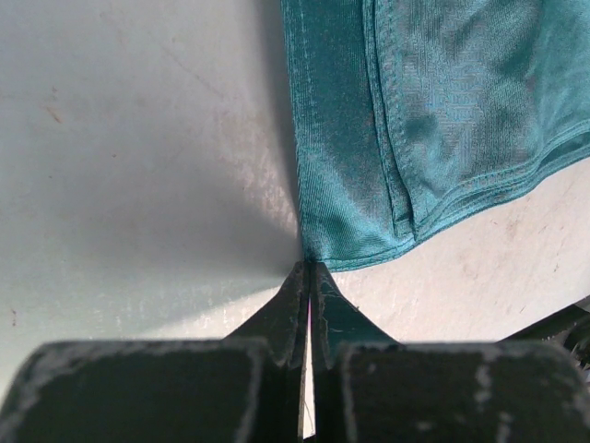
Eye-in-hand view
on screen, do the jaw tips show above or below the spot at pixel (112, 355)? above
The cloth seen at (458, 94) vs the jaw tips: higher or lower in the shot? higher
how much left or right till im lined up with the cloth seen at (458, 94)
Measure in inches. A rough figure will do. 2 in right
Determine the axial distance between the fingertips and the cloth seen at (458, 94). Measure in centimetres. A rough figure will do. approximately 6 cm
